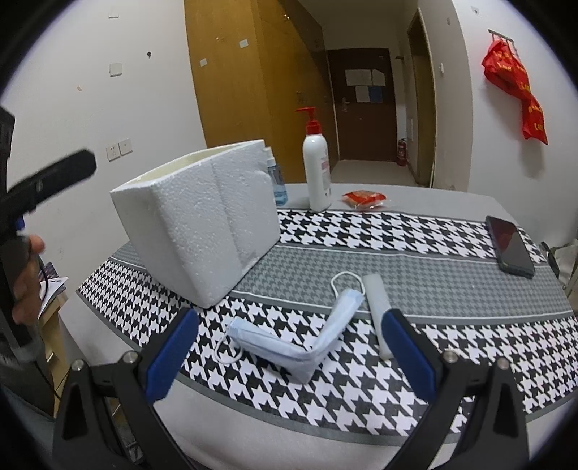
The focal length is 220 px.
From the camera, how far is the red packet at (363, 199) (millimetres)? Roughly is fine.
about 399 millimeters
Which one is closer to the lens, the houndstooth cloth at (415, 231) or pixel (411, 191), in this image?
the houndstooth cloth at (415, 231)
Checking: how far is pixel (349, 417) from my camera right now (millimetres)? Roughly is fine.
about 131 millimeters
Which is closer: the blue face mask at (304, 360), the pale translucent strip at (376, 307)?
the blue face mask
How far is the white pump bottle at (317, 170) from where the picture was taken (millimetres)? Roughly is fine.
about 379 millimeters
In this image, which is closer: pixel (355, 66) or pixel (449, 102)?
pixel (449, 102)
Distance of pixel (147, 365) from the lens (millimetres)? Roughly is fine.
about 61 millimeters
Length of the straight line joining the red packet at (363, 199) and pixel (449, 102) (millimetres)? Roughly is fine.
about 1515 millimeters
